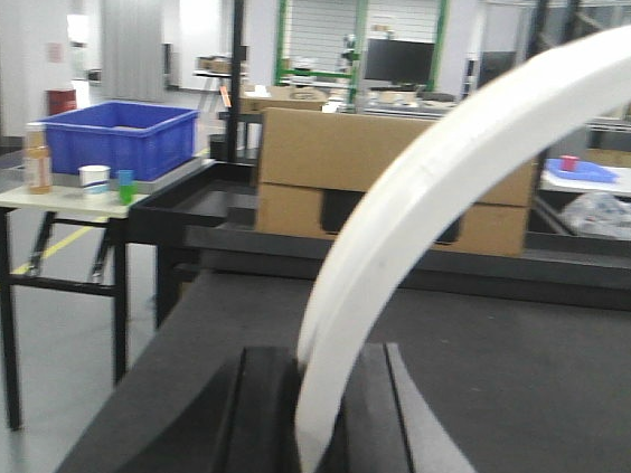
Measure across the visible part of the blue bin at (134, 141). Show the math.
Real size ≈ 47.2 cm
Edges: (45, 133), (194, 147)
Size in the image = √((194 − 45)² + (147 − 133)²) = 150 px
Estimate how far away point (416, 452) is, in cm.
7.7
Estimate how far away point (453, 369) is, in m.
0.743
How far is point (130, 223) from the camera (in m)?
1.371
